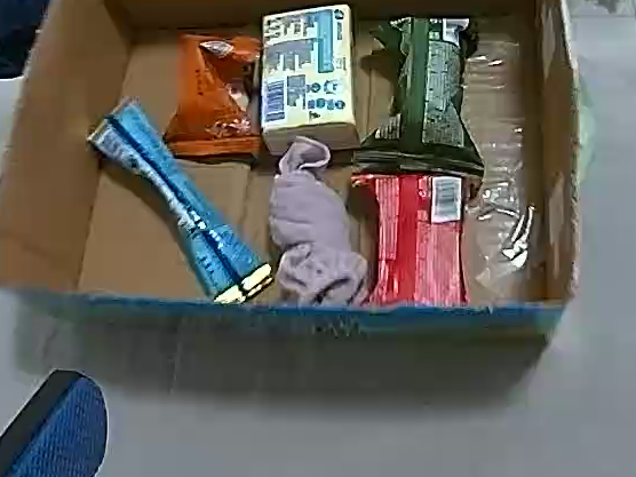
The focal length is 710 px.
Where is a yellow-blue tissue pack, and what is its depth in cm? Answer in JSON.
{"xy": [309, 71], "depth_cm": 45.1}
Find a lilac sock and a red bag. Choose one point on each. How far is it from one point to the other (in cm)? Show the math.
Lilac sock: at (315, 237), depth ~ 40.8 cm
Red bag: at (421, 237), depth ~ 40.9 cm
Gap in the image plane ~ 6.2 cm
Depth gap = 40.9 - 40.8 = 0.1 cm
Distance = sqrt(gap in the image plane**2 + depth gap**2) = sqrt(6.2**2 + 0.1**2) = 6.2 cm
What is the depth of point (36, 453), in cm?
8.6
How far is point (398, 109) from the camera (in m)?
0.450
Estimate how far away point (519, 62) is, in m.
0.484
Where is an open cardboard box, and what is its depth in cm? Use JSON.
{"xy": [49, 88], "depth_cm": 42.3}
